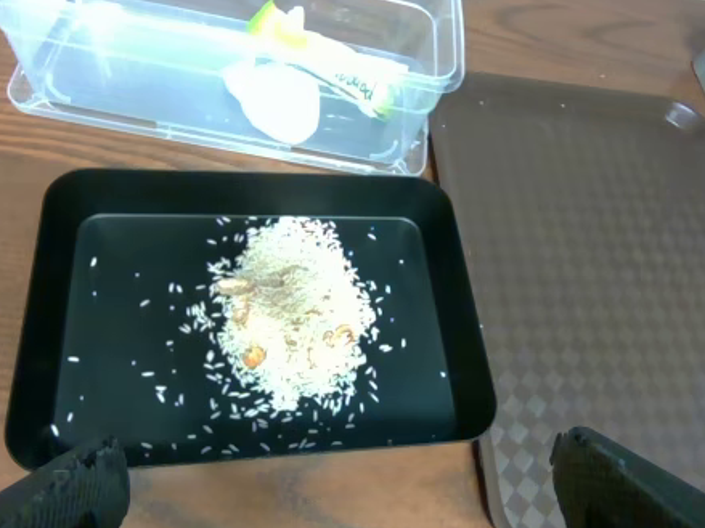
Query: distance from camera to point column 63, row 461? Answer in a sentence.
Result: It's 0.079 metres away.
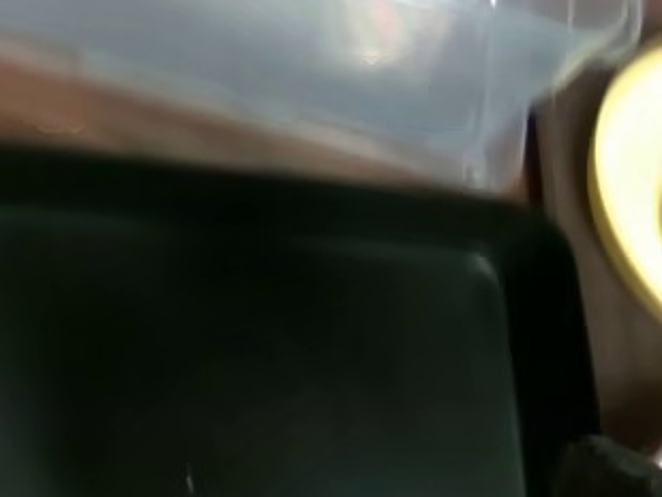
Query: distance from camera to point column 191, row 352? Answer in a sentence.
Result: It's 0.276 metres away.
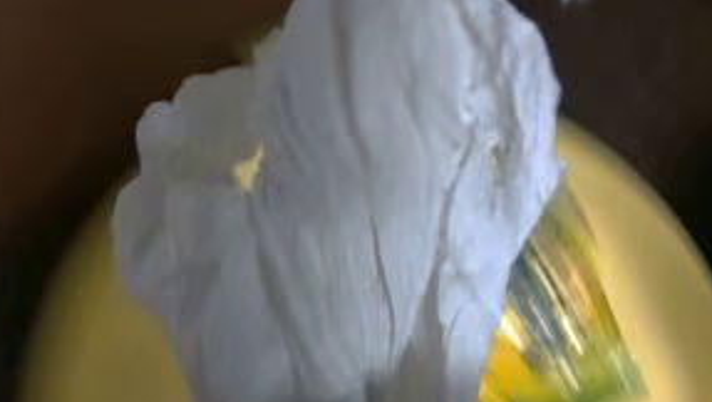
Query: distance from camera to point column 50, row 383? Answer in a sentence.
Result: It's 0.212 metres away.
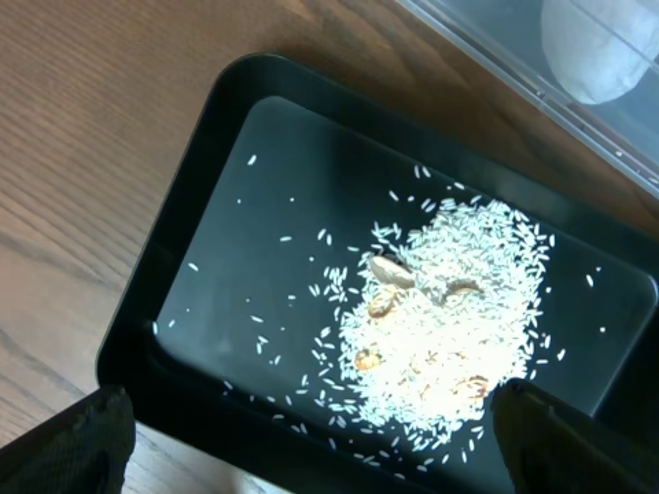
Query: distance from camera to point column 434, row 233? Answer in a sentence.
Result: It's 0.246 metres away.
